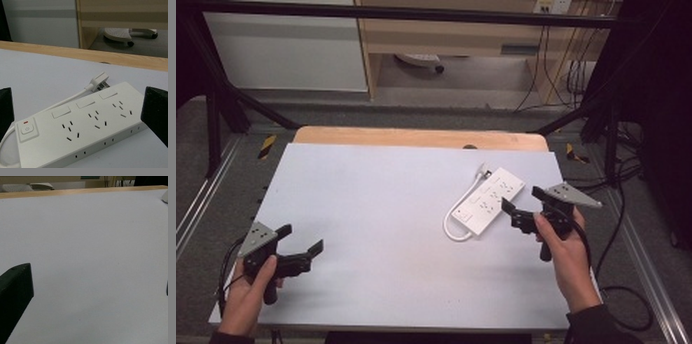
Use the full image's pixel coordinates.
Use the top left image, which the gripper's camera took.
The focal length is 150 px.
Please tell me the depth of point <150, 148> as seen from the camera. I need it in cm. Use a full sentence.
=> Point <150, 148> lies at roughly 22.2cm from the camera.
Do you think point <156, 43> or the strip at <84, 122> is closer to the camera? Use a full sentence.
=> The nearer to the camera, of point <156, 43> and the strip at <84, 122>, is the strip at <84, 122>.
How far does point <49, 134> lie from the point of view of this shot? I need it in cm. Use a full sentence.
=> Measured from the camera, point <49, 134> is 21.2cm away.
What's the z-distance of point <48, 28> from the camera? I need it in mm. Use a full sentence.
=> Point <48, 28> appears at a camera distance of 1507mm.
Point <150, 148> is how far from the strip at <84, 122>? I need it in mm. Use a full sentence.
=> The segment joining the strip at <84, 122> and point <150, 148> has a length of 96mm.
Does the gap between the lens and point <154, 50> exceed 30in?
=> yes
